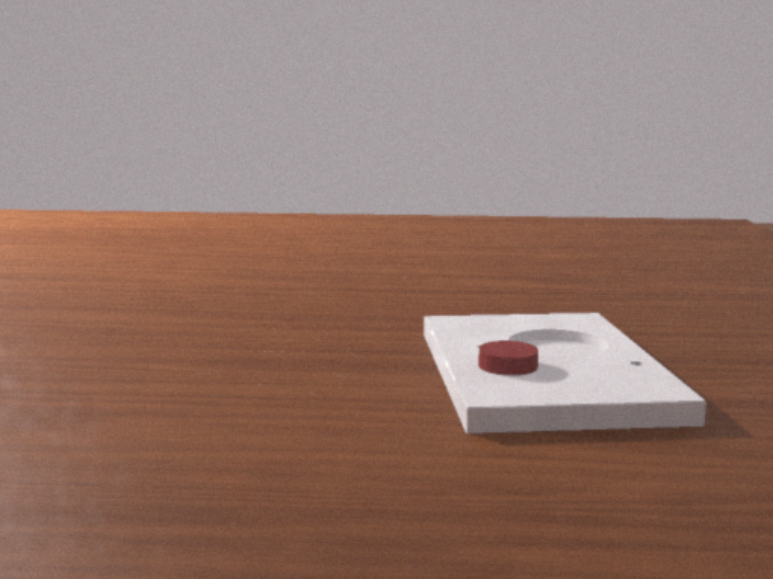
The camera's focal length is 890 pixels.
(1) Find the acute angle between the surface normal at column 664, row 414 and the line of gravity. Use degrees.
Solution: 90°
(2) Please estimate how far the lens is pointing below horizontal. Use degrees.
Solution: 13°
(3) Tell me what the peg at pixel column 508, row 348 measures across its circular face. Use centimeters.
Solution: 2.4 centimetres
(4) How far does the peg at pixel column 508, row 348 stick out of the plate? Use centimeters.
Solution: 0.7 centimetres
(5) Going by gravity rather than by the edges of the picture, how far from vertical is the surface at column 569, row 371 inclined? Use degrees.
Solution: 90°
